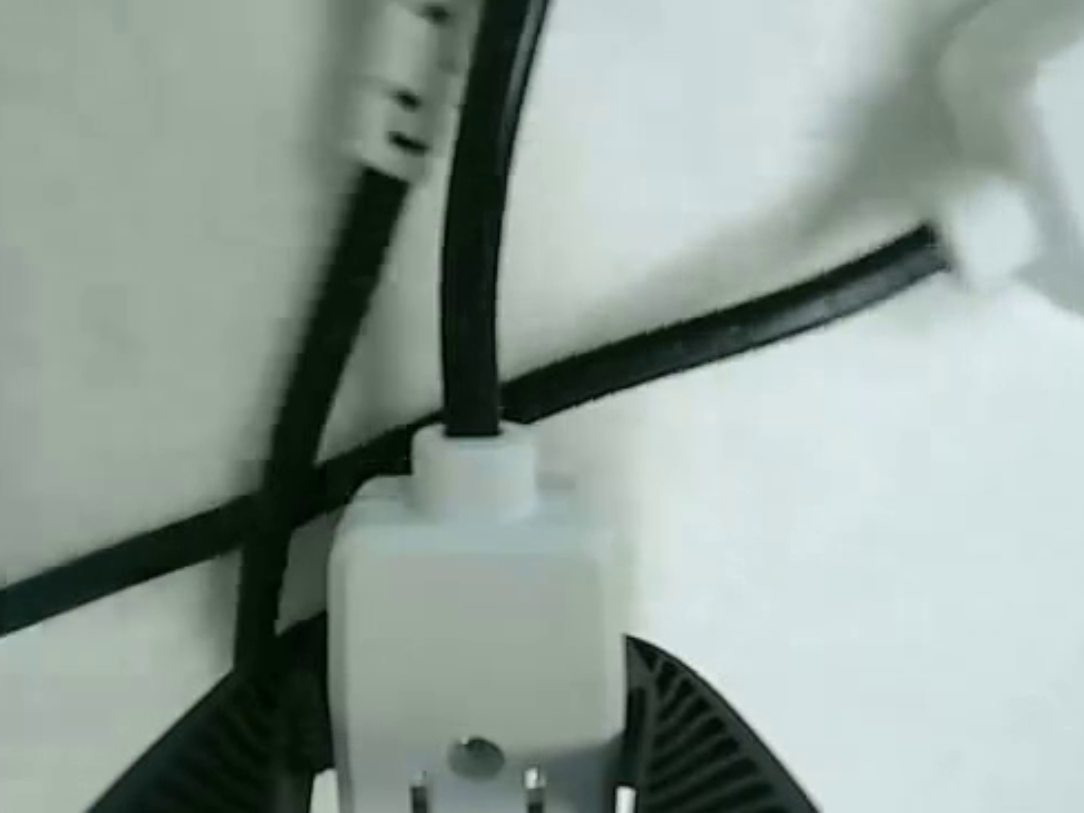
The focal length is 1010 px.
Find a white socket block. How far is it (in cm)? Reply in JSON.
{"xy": [469, 665], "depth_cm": 9.9}
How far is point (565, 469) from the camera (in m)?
0.12
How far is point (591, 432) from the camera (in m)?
0.12
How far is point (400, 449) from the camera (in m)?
0.11
